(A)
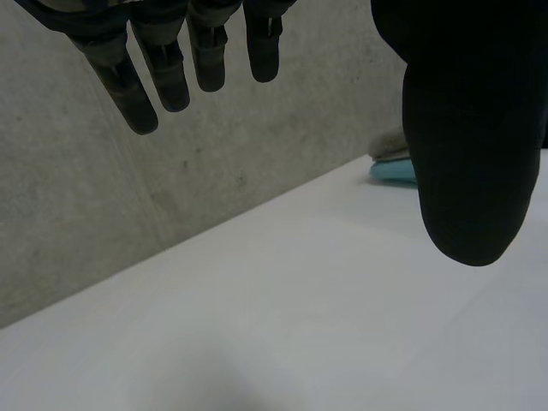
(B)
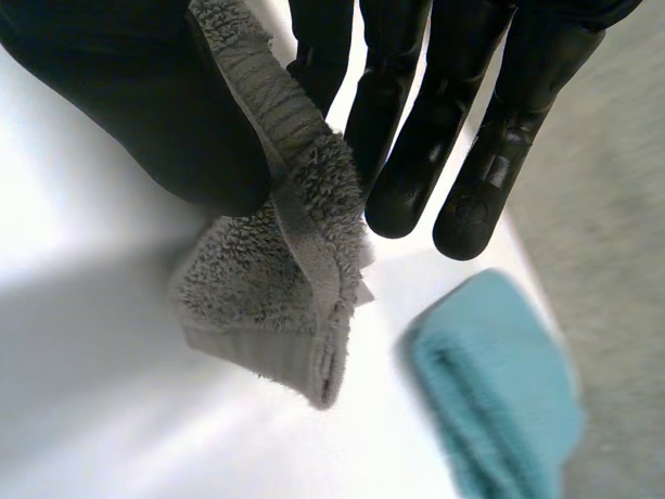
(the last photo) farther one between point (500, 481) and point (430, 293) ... Point (430, 293)
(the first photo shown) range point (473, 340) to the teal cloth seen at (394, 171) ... 0.39 m
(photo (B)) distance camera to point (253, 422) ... 0.29 m
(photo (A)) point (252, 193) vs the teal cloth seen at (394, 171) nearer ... The teal cloth seen at (394, 171)
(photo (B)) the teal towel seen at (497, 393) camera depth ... 0.34 m
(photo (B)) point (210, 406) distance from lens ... 0.27 m
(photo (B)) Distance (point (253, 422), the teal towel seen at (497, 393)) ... 0.20 m
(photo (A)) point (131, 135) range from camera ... 0.64 m
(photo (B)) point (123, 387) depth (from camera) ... 0.24 m
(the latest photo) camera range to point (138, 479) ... 0.23 m
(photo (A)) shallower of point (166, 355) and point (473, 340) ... Point (473, 340)
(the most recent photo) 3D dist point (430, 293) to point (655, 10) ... 0.45 m
